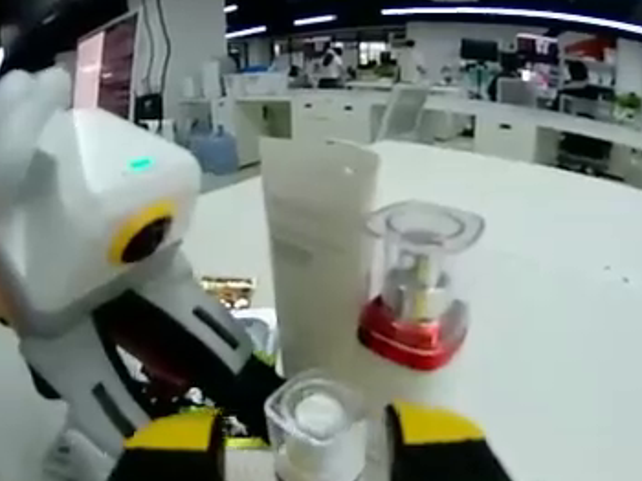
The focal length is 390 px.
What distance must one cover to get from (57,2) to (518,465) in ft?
3.210

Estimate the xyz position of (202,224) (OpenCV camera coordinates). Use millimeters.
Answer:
(-184, -24, 579)

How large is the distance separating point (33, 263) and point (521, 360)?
0.330 metres

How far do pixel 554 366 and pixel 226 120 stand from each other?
377.0 cm

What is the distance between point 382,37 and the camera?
16.327 feet

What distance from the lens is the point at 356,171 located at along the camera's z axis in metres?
0.135

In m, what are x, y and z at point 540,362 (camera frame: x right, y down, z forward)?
(0.185, 0.102, 0.274)

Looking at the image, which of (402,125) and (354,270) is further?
(402,125)

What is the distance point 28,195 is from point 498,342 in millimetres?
340

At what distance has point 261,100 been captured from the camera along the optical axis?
3.289 m

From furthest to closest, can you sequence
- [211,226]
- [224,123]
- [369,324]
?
[224,123]
[211,226]
[369,324]

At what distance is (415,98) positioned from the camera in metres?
1.940

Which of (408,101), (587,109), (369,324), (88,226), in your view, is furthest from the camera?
(587,109)

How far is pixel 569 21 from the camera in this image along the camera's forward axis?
4064mm

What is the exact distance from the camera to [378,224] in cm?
13.6

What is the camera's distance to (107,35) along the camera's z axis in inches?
24.62

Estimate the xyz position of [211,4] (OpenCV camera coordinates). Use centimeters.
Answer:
(-135.9, -299.8, 408.1)

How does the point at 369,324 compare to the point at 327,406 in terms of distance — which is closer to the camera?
the point at 327,406

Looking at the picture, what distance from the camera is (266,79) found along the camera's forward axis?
3.473m

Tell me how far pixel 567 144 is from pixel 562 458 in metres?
3.166

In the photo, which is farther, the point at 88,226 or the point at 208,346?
the point at 208,346

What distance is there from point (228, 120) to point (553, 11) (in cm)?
476.8

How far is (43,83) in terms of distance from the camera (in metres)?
0.092
